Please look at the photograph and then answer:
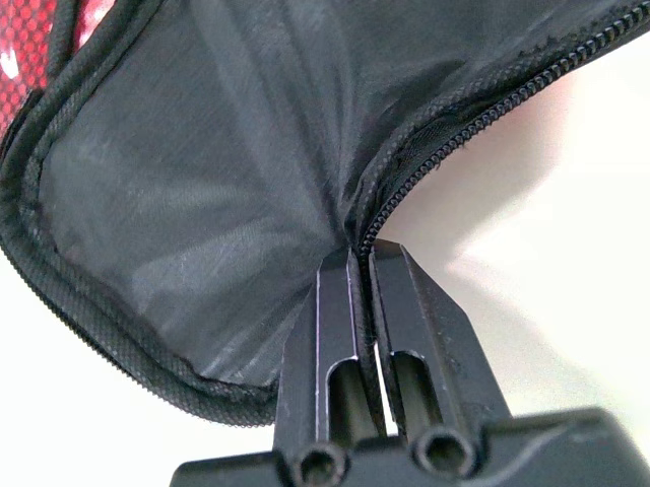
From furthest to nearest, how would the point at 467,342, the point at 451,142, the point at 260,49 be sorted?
the point at 260,49 → the point at 451,142 → the point at 467,342

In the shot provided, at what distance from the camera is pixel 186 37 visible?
0.386ft

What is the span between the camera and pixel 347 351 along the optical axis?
6.5cm

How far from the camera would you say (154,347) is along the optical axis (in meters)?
0.12

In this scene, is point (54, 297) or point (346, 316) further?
point (54, 297)

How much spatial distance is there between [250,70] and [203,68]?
1.6cm

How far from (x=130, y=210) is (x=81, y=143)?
1.18 inches

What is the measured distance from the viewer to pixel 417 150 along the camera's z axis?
8.8cm

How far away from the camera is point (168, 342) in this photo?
0.385ft

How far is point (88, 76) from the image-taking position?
0.415ft

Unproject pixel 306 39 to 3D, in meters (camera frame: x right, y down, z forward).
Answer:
(-0.003, -0.053, 0.104)

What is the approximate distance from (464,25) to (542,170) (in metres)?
0.04

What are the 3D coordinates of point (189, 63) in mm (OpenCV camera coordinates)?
(-39, -53, 118)

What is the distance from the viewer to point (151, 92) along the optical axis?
0.400ft

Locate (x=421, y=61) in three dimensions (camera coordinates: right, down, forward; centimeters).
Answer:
(2.4, -4.3, 9.4)

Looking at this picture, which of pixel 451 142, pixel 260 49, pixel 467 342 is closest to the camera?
pixel 467 342

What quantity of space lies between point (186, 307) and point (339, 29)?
86mm

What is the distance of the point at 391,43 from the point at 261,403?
0.10 metres

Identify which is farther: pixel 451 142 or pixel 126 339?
pixel 126 339

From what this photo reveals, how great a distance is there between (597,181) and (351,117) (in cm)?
6.8

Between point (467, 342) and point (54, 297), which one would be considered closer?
point (467, 342)

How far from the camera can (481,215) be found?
0.360ft

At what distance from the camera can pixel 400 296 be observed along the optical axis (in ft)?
0.23
